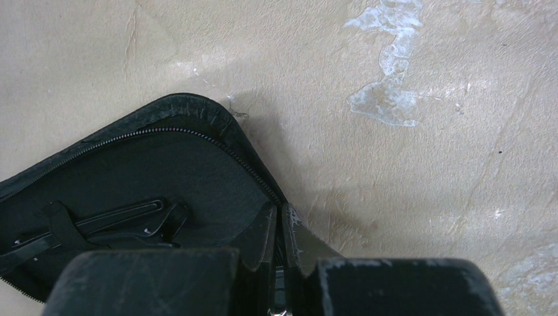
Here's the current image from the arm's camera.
[request] Measure how much further back the spot at (247,219) is relative to the spot at (544,118).
[reply] 46 mm
[request] How far is the spot at (273,66) from where the picture was taken?
[reply] 149 mm
[request] Distance of the spot at (465,65) relative to the spot at (191,26)?
[reply] 140 mm
[request] Where along the depth axis is the spot at (191,26), counting from the camera?
[reply] 159 mm
